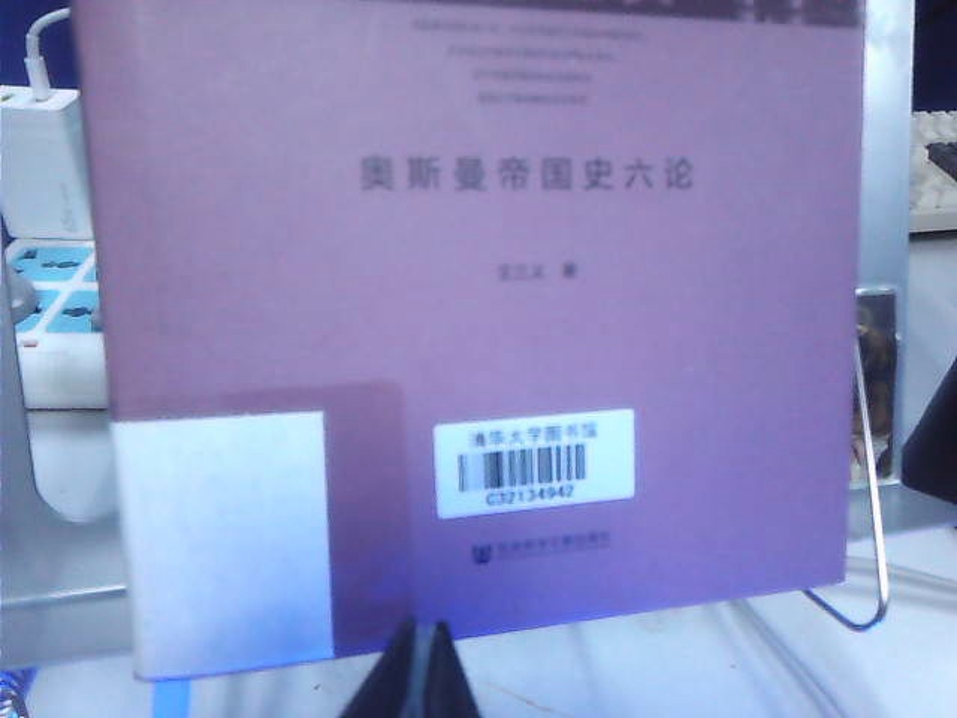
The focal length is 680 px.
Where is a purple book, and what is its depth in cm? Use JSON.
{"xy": [479, 299], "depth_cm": 12.7}
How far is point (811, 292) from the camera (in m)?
0.144
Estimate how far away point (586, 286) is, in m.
0.132
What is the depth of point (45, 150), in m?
0.329
